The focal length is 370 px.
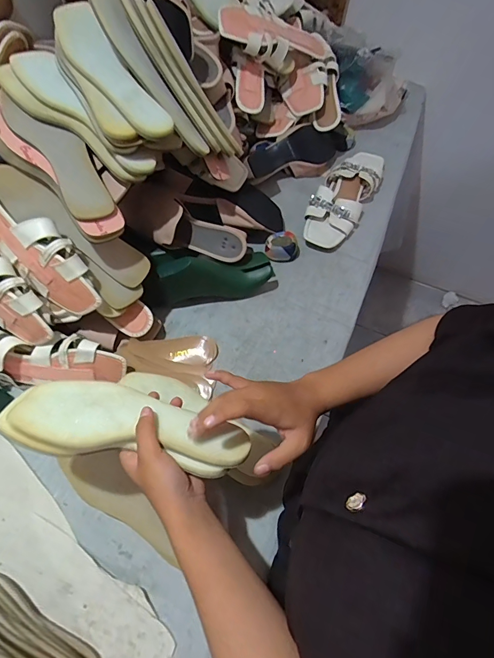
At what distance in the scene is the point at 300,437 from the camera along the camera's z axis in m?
0.378

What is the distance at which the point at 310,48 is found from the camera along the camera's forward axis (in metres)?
0.720

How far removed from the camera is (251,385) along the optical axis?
16.07 inches

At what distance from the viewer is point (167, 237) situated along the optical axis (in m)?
0.617

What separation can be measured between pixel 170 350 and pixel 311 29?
739 mm

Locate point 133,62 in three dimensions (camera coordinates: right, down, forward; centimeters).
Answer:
(-15.0, -35.3, 49.4)

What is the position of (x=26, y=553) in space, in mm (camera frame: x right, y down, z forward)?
(-293, 299, 505)

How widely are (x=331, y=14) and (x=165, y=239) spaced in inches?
27.64

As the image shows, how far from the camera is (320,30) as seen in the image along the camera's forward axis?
78.4 cm

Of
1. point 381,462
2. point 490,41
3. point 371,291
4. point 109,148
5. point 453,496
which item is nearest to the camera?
point 453,496

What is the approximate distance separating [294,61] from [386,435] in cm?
74.9

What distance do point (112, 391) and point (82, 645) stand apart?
0.319 metres

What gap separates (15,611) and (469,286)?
1.623m

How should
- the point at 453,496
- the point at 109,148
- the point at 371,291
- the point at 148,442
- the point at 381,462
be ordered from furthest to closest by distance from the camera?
the point at 371,291 → the point at 109,148 → the point at 148,442 → the point at 381,462 → the point at 453,496

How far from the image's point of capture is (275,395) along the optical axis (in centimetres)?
38.7

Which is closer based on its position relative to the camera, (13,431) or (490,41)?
(13,431)

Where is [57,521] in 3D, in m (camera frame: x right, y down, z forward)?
(-0.262, 0.268, 0.524)

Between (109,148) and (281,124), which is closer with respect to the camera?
(109,148)

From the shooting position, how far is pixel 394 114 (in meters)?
0.873

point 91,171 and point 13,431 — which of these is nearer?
point 13,431

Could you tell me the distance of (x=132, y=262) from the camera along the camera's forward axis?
22.43 inches

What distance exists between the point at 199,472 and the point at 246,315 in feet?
1.161

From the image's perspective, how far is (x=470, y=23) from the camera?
2.232ft
